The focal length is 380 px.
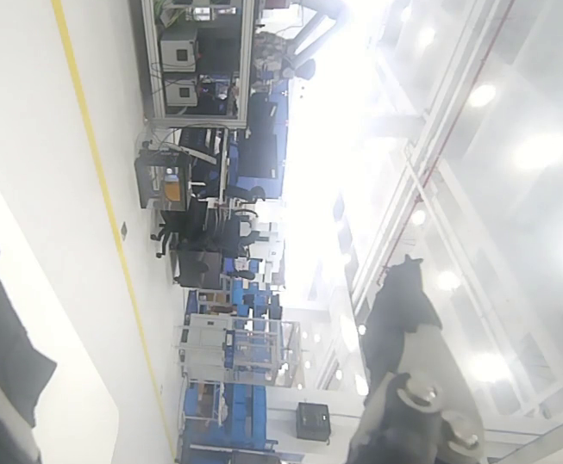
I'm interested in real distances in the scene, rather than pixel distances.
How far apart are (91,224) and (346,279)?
5485 mm

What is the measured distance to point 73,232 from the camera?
1.899 m

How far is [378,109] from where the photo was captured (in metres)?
6.652

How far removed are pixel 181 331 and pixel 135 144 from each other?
3.159 metres

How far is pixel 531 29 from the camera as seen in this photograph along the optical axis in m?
5.227

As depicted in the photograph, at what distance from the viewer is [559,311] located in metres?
4.629

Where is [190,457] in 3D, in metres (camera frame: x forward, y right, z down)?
(5.194, -1.328, 3.258)

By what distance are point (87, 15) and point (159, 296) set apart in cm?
285.6

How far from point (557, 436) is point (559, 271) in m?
1.598

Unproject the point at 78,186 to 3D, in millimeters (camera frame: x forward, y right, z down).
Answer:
(1936, -1121, -251)

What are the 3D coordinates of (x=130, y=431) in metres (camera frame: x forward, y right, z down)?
(3.181, -1.380, 1.826)

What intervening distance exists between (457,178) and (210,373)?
172.14 inches

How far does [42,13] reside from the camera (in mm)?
1496

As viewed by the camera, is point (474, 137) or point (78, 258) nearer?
point (78, 258)

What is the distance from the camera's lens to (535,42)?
5135 millimetres

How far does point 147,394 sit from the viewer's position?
3671mm

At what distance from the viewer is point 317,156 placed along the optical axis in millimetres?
6501

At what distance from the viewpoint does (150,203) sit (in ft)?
11.638

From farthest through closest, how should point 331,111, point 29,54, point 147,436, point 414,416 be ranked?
point 331,111 → point 147,436 → point 29,54 → point 414,416

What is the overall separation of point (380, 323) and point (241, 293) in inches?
230.95

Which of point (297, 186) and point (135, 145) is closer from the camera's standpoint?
point (135, 145)

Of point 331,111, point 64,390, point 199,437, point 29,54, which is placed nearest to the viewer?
point 64,390

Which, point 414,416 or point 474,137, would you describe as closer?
point 414,416
